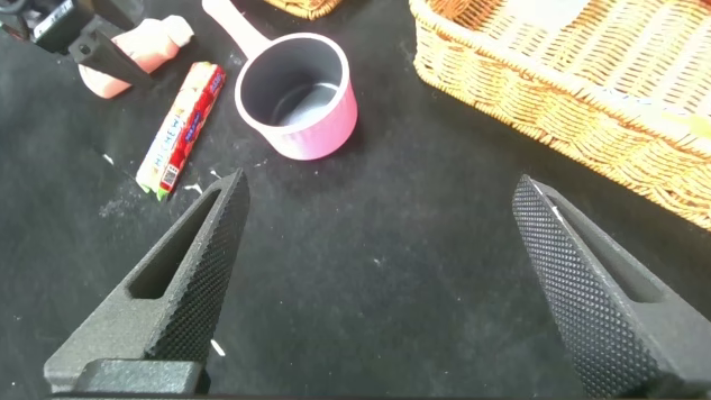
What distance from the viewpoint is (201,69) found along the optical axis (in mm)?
343

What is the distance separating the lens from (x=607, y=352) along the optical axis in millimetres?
78

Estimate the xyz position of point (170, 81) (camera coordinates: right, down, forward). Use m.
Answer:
(-0.190, -0.121, 0.371)

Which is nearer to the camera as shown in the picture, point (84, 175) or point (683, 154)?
point (683, 154)

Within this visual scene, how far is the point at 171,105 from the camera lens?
1.181 feet

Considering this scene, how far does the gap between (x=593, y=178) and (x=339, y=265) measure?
0.19 meters

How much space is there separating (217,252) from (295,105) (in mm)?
247

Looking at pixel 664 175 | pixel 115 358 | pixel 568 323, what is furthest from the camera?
pixel 664 175

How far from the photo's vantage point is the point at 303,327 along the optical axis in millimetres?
259

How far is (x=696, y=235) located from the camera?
0.23m

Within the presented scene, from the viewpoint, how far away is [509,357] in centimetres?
22.5

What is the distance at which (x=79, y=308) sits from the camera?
11.88 inches

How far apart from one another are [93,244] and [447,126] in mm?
323

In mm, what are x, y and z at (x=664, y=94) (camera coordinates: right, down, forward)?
(220, -75, 260)

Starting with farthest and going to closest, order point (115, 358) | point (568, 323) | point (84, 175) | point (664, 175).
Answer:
point (84, 175) > point (664, 175) > point (568, 323) > point (115, 358)

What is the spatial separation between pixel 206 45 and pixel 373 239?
10.86 inches

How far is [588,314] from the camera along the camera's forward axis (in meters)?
0.09

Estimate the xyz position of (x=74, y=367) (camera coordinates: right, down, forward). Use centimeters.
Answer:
(-5.2, 3.1, 6.7)

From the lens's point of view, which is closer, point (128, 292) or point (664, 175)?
point (128, 292)

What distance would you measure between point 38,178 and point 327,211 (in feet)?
1.00

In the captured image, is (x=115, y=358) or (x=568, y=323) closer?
(x=115, y=358)

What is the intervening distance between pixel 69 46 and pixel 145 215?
0.487 feet

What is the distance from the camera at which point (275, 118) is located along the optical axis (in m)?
0.32
